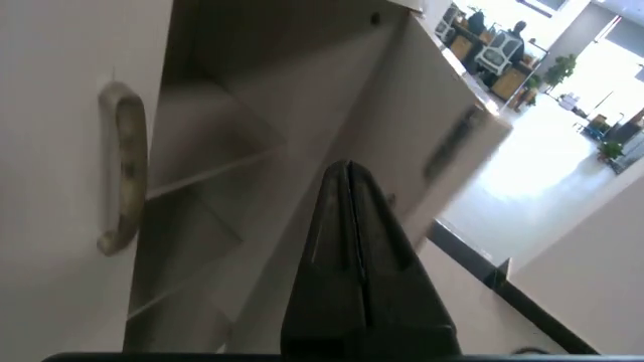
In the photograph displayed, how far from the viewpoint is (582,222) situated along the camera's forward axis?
121.8 cm

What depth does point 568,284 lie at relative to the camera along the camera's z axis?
1.27m

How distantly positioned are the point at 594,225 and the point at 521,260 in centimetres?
32.4

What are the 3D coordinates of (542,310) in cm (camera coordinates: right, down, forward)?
(91.9, 51.2, 134.4)

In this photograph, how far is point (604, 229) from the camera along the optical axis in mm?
1168

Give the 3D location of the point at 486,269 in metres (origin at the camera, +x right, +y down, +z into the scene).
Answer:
(0.829, 0.419, 1.633)

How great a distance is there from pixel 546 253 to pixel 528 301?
22.4cm

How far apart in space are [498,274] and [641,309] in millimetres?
504

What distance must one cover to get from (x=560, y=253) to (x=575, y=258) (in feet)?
0.15

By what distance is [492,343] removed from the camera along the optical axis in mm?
1250

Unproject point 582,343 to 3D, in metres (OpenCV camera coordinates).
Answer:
(1.013, 0.608, 1.259)

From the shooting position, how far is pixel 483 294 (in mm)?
1450

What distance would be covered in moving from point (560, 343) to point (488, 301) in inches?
11.55

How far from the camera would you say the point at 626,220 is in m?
1.12

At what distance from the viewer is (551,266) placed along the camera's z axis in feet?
4.29

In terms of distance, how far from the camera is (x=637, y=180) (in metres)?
1.09

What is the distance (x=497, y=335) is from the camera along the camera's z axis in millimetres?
1291
